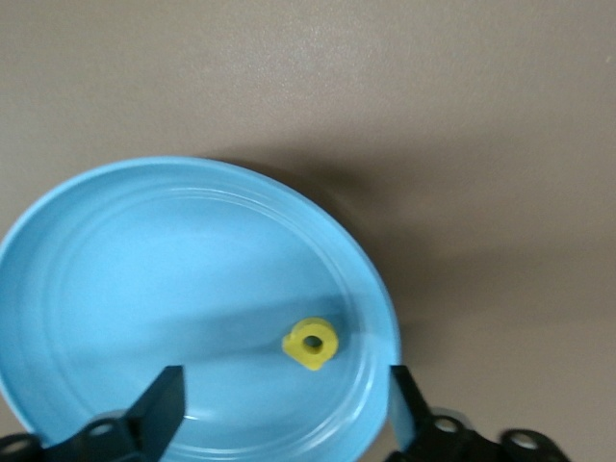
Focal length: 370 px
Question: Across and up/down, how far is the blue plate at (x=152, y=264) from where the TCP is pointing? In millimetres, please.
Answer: left: 68 / up: 46

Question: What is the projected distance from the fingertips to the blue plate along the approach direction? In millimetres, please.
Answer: 23

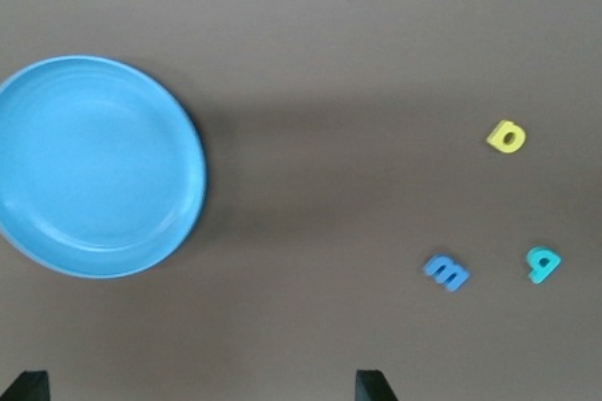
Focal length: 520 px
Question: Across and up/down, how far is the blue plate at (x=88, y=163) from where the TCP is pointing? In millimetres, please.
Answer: left: 120 / up: 56

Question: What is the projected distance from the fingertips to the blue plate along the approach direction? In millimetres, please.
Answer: 297

